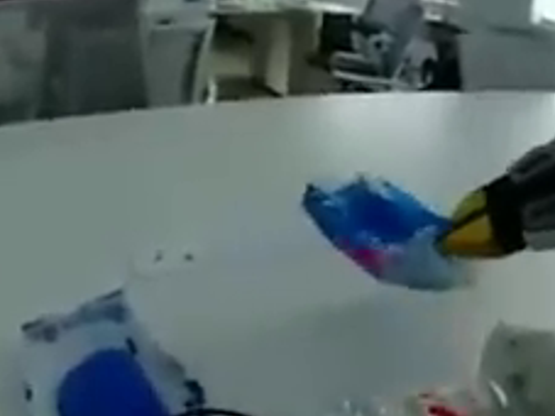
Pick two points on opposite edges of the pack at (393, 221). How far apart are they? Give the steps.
Physical size ≈ 7.0 cm
Endpoints: (362, 267), (412, 195)
Size in the image = √((412 - 362)² + (267 - 195)²) = 88 px
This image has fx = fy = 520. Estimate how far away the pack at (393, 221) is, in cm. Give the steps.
Depth = focal length · physical size / size in the image = 520 · 7.0 / 88 = 41.4 cm
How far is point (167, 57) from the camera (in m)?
1.163
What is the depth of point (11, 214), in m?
0.605
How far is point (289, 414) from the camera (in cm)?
35.8
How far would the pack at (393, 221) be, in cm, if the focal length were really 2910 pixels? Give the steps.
Depth = focal length · physical size / size in the image = 2910 · 7.0 / 88 = 231.5 cm
